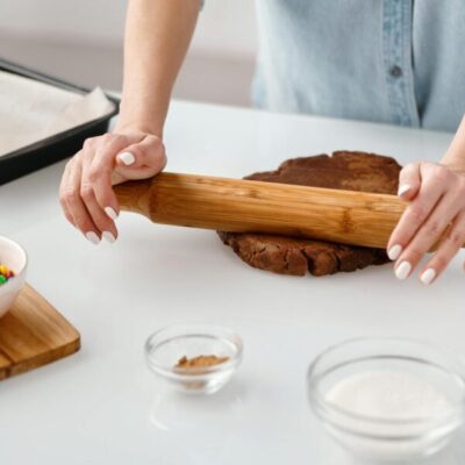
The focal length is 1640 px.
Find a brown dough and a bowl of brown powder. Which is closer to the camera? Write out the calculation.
Brown dough: pixel (309, 249), depth ≈ 147.6 cm
Bowl of brown powder: pixel (194, 356), depth ≈ 132.3 cm
Depths: 132.3 < 147.6
Answer: bowl of brown powder
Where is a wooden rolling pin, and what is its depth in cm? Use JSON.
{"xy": [278, 208], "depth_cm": 148.4}
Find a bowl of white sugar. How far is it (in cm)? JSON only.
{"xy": [390, 396], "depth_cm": 121.9}
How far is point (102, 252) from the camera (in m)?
1.519
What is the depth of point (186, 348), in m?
1.330
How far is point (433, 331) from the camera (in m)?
1.394
